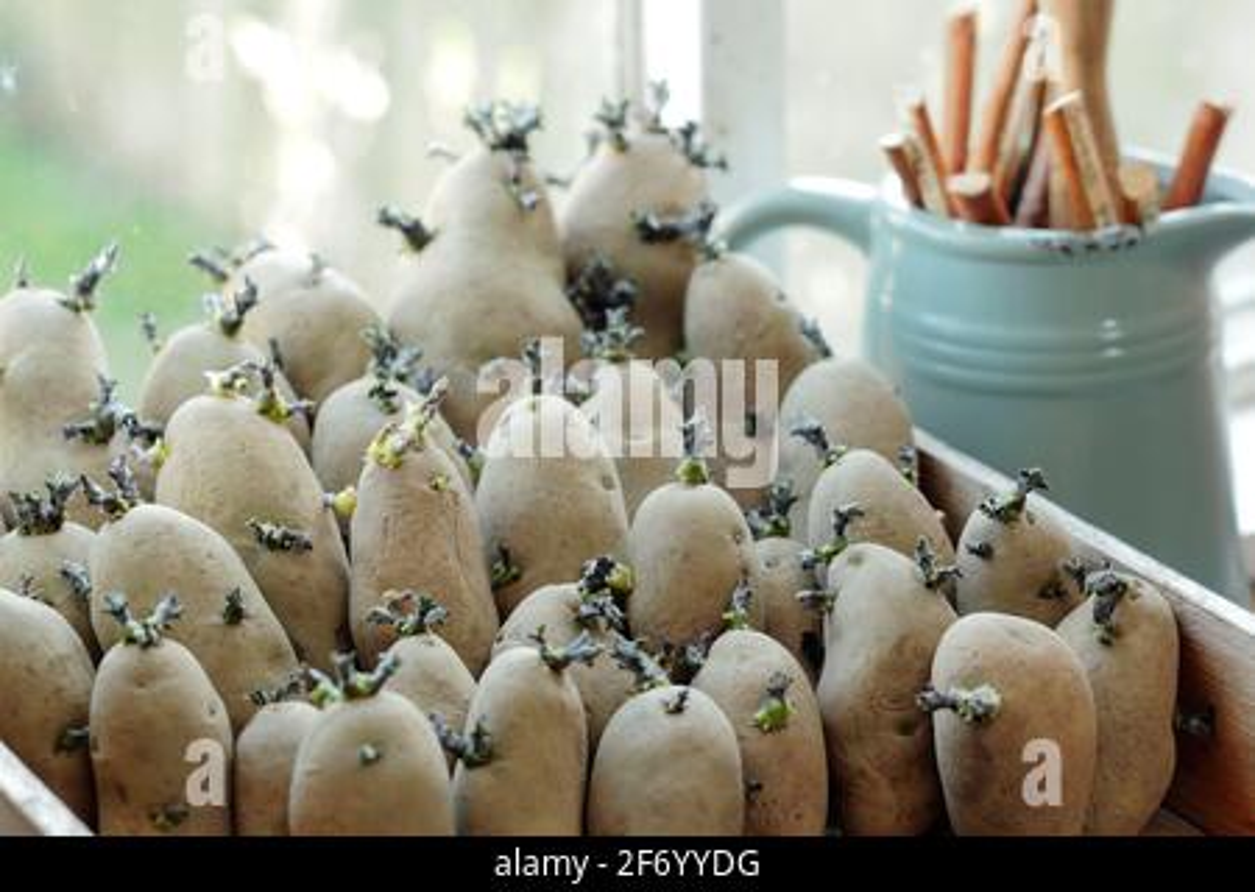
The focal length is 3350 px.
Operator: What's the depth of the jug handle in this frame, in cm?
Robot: 98.2 cm.
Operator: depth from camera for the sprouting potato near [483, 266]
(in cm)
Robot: 89.6 cm.
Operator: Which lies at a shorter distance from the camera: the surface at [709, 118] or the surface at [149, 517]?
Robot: The surface at [149, 517].
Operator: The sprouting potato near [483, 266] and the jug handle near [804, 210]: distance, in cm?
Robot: 12.6 cm.
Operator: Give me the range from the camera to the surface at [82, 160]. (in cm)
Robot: 94.2 cm.
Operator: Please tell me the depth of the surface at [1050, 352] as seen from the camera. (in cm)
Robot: 92.6 cm.
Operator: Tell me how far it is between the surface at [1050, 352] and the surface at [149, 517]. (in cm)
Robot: 27.4 cm.
